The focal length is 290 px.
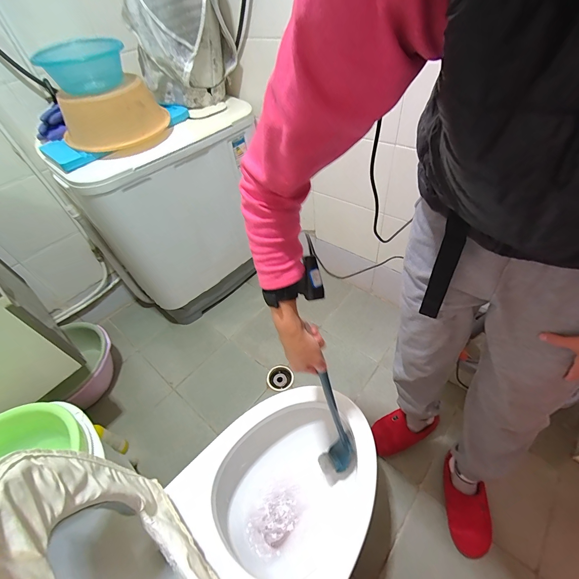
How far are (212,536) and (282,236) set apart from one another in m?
0.612

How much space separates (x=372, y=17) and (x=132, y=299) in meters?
1.694

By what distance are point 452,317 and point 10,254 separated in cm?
153.3

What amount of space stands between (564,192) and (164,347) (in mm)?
1461

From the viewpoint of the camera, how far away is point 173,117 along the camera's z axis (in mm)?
1010

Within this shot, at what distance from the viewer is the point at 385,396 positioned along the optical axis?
3.631 ft

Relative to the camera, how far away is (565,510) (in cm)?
83.4

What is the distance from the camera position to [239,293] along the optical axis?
1.618 meters

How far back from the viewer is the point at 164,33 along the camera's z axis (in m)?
0.890

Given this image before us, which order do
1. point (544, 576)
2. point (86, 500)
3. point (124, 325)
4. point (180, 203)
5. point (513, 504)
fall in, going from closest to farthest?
point (86, 500)
point (544, 576)
point (513, 504)
point (180, 203)
point (124, 325)

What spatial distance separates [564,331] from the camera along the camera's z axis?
18.76 inches

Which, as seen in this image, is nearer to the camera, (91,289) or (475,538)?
(475,538)

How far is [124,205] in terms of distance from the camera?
39.01 inches

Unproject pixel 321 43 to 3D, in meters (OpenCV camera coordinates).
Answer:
(0.022, -0.171, 0.200)

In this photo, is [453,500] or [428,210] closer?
[428,210]

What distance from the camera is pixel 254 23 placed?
992 millimetres

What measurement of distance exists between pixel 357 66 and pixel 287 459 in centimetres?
85.5

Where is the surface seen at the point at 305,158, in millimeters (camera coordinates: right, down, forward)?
(16, -127, 280)

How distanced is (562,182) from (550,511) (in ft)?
3.681

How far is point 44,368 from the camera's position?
0.826 m

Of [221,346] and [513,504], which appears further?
[221,346]

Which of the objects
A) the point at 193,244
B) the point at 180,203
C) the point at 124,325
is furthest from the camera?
the point at 124,325

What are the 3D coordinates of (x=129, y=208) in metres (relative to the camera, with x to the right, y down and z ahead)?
(-0.561, -0.284, 1.013)
